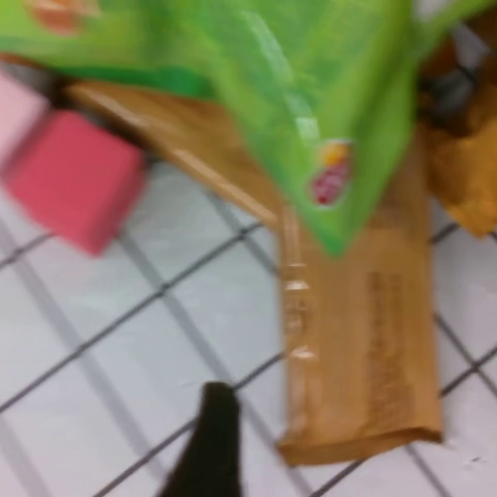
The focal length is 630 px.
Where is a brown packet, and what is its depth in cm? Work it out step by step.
Location: (359, 339)
Edge pixels: (284, 306), (429, 296)
Size in pixels = √((429 − 284)² + (306 − 296)²) = 145 px
Real size ≈ 5.4 cm
Depth = focal length × real size / size in pixels = 630 × 5.4 / 145 = 23.5 cm
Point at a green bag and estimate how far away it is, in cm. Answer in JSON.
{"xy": [314, 77], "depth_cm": 15.9}
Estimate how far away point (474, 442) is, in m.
0.242
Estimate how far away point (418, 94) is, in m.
0.254
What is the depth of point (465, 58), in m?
0.274
